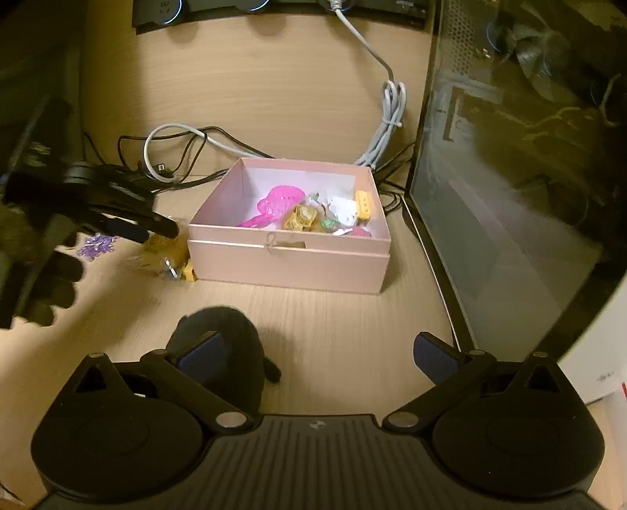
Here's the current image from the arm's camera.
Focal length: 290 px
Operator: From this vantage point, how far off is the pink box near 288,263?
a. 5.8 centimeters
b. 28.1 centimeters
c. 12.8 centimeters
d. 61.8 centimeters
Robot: b
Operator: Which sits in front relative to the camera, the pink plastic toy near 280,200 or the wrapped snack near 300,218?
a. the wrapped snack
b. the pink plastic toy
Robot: a
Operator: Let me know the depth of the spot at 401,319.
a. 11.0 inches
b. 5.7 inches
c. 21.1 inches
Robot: a
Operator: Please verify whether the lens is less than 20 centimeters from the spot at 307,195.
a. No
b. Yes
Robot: a
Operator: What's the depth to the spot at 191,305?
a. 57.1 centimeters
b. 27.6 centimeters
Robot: b
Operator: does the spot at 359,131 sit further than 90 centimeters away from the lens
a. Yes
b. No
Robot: b
